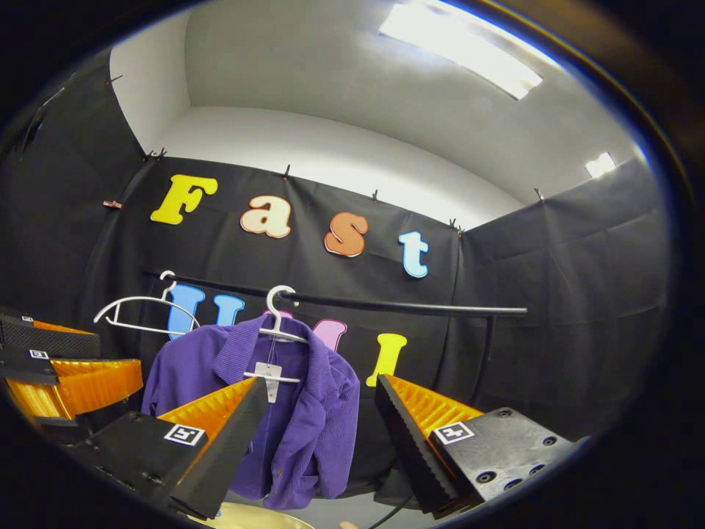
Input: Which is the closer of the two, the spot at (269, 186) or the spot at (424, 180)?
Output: It looks like the spot at (269, 186) is nearer.
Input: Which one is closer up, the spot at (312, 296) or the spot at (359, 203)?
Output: Pretty sure it's the spot at (312, 296).
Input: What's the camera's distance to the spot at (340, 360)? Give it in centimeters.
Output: About 41.0 centimetres from the camera.
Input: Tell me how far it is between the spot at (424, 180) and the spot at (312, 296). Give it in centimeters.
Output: About 227.0 centimetres, straight-line.
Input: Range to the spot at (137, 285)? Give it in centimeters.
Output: The spot at (137, 285) sits about 63.5 centimetres away.
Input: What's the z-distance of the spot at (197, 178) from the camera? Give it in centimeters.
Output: The spot at (197, 178) sits about 90.7 centimetres away.
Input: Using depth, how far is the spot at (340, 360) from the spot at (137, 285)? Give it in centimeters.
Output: Straight line: 85.8 centimetres.
